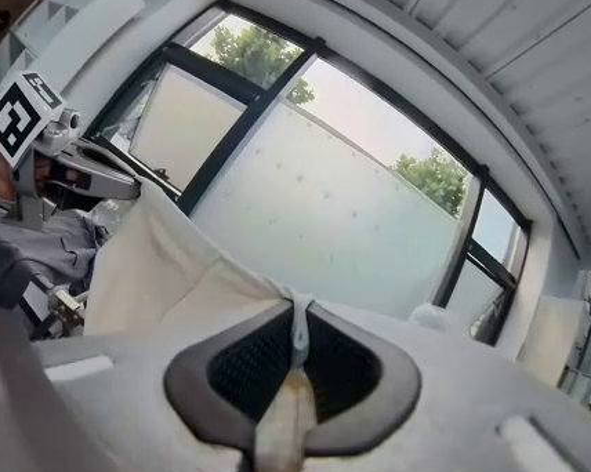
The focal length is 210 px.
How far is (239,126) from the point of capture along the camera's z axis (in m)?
1.061

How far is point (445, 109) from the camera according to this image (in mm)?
1088

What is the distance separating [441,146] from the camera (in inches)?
52.13

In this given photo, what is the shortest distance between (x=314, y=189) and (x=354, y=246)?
42.8cm

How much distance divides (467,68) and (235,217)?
1801 mm

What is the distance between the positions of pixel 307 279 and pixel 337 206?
47.6 cm

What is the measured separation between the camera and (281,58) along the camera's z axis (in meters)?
1.145

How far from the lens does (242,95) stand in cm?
107.3

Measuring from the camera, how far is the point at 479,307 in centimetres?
143.1

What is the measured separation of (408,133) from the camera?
1.284 m

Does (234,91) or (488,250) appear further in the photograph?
(488,250)

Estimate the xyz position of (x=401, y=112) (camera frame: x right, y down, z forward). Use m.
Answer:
(0.788, -0.891, 1.260)

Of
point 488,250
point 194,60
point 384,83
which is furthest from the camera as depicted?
point 488,250

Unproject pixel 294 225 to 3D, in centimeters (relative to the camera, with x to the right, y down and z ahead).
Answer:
(-0.5, -6.0, 122.2)

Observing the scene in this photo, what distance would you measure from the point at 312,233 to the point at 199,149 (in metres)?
0.889

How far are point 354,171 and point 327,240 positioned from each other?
18.45 inches

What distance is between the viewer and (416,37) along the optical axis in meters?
0.798

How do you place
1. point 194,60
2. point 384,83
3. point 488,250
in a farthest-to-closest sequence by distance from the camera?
point 488,250 → point 384,83 → point 194,60

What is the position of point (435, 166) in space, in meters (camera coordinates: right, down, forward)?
(1.058, -0.493, 1.322)

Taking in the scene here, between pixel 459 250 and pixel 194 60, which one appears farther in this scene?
pixel 459 250

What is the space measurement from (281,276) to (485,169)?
1.809m

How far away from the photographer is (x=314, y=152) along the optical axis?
1.211 m
